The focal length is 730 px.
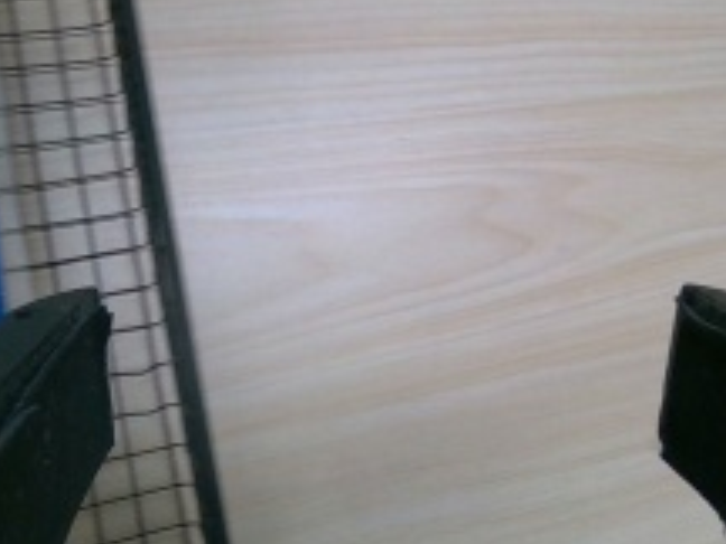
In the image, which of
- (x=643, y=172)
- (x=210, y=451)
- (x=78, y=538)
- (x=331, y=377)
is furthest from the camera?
(x=643, y=172)

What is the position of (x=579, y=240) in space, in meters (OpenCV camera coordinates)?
(0.085, -0.013, 0.293)

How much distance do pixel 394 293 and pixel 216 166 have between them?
78mm

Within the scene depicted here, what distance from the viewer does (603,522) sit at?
28.1cm

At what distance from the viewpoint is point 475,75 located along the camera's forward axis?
0.287 m

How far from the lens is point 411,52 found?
0.280 meters

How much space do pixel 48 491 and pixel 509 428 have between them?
21.8 cm

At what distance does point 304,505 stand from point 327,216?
0.100 meters

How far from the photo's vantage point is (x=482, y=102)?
28.7 cm

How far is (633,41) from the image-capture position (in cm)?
31.3

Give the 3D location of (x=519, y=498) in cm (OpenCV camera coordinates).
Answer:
(5.7, 8.3, 27.1)

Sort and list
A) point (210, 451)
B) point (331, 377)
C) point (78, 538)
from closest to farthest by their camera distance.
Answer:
1. point (210, 451)
2. point (78, 538)
3. point (331, 377)

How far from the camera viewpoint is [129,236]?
0.780ft

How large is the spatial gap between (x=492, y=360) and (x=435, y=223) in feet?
0.182

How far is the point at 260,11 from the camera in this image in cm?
26.2

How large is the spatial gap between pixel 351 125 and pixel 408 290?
0.064 metres

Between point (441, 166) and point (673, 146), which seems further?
point (673, 146)

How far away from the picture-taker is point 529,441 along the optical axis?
0.275m

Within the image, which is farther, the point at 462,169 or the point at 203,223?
the point at 462,169

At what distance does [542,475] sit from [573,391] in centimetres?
3.4

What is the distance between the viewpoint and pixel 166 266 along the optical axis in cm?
16.4

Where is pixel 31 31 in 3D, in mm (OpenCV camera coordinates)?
(-110, -80, 236)

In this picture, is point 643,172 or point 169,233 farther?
point 643,172
